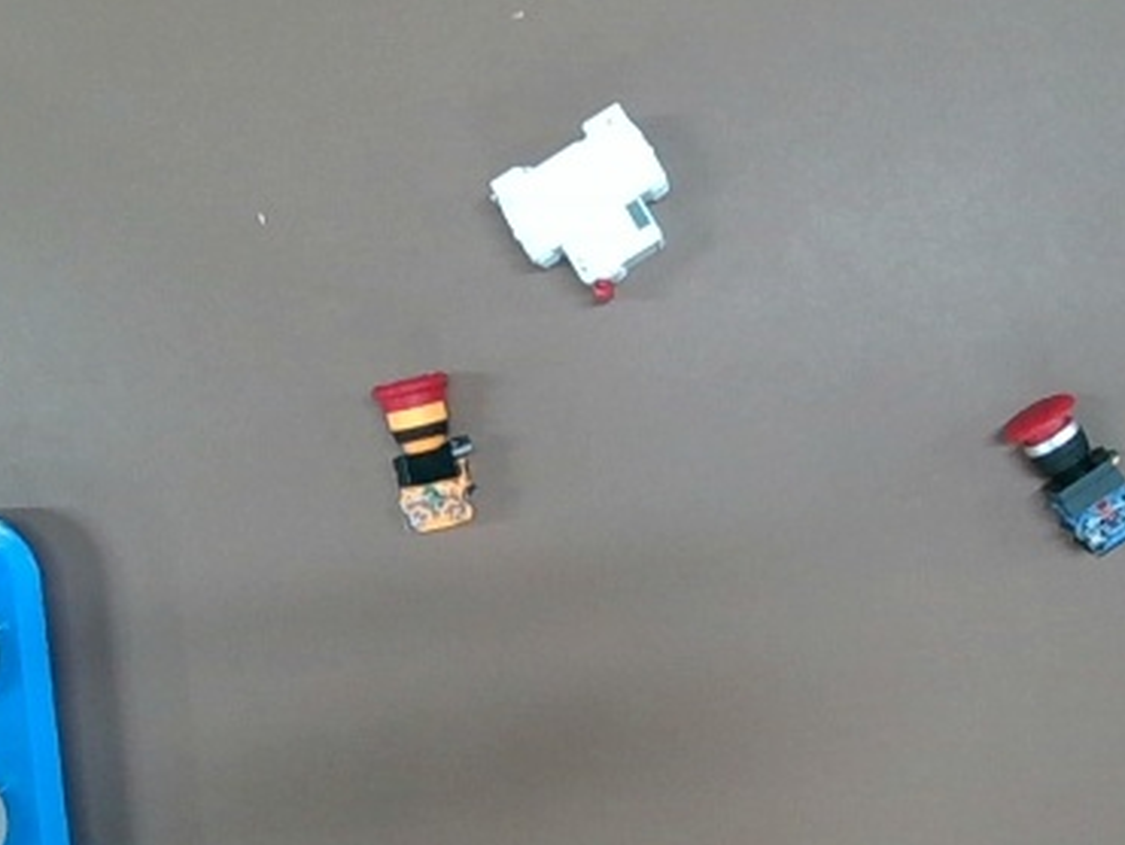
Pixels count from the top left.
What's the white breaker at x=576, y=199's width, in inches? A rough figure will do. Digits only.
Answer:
3
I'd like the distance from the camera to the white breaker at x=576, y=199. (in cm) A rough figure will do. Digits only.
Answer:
56
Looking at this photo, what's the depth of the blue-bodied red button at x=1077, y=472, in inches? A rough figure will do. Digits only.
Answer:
23
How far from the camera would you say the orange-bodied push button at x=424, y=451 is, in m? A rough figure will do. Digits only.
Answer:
0.59
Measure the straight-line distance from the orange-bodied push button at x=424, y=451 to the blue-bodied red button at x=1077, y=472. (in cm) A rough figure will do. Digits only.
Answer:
32
